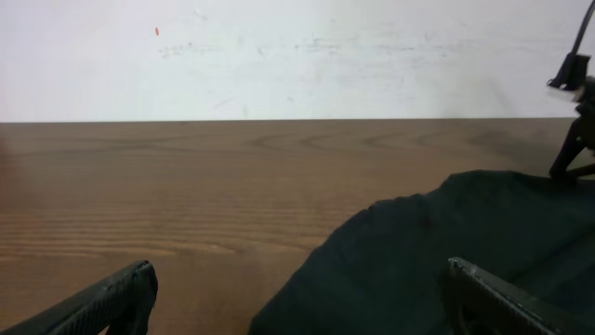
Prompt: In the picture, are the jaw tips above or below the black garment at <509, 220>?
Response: below

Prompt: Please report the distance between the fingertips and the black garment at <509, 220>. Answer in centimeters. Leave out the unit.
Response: 36.7

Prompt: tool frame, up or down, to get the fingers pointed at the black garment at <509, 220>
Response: down

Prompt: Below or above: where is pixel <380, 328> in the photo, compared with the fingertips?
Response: below

